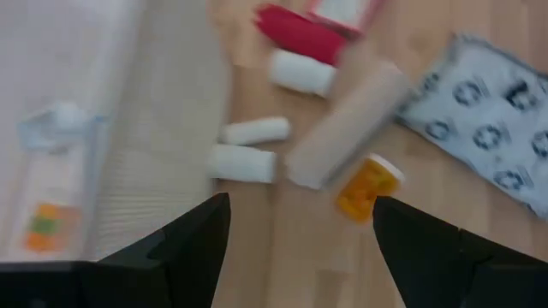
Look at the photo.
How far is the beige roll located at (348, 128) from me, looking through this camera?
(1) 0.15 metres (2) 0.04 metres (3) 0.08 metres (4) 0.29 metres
4
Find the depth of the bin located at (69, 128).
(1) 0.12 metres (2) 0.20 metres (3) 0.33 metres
3
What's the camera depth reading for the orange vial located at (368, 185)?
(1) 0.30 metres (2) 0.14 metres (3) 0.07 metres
1
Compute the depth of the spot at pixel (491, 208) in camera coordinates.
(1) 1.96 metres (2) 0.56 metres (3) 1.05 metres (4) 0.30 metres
4
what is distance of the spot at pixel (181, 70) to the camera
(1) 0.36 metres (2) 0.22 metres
2
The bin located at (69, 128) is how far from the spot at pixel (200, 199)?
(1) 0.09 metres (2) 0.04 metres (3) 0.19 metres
3
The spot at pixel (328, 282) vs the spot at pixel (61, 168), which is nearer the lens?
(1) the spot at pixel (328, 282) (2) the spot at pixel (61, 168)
1
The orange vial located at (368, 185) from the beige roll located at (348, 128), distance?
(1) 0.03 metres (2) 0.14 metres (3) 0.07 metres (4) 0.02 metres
3
